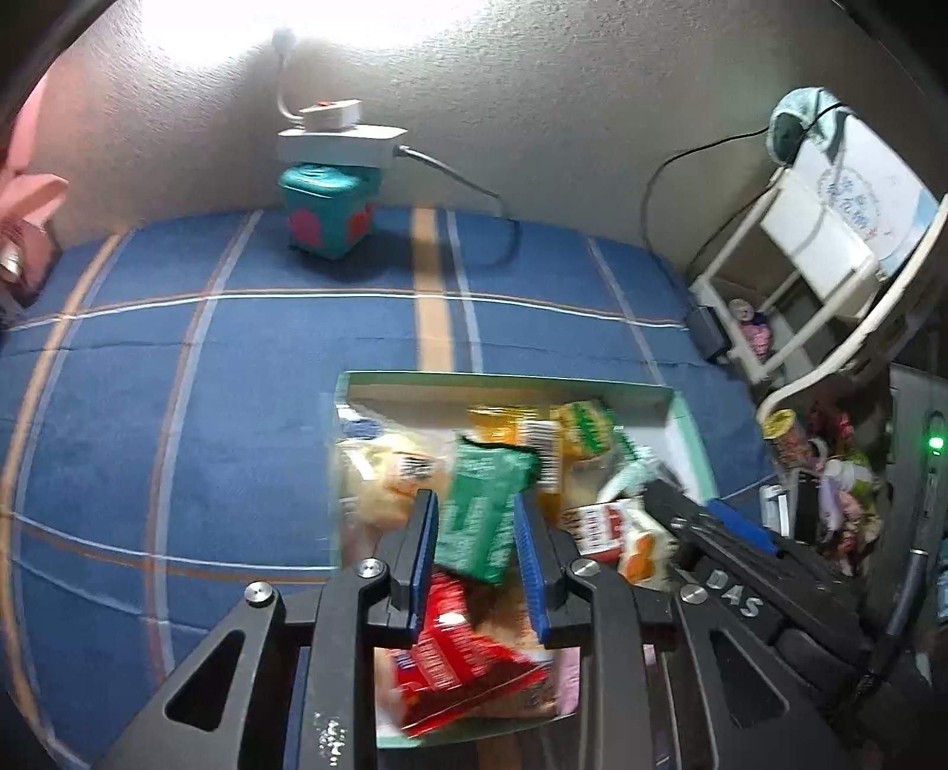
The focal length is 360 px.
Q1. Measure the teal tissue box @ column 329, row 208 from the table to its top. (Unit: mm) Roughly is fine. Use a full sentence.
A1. As it sits, the teal tissue box @ column 329, row 208 is 83 millimetres tall.

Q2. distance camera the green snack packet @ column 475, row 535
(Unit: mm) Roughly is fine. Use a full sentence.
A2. Seen from the camera, the green snack packet @ column 475, row 535 lies at a depth of 170 millimetres.

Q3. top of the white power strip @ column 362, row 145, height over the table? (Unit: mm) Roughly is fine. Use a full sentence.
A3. Measured up from the table, the highest point of the white power strip @ column 362, row 145 is at 121 millimetres.

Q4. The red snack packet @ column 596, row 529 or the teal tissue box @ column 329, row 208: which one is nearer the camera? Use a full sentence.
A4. Between the teal tissue box @ column 329, row 208 and the red snack packet @ column 596, row 529, the nearer to the camera turns out to be the red snack packet.

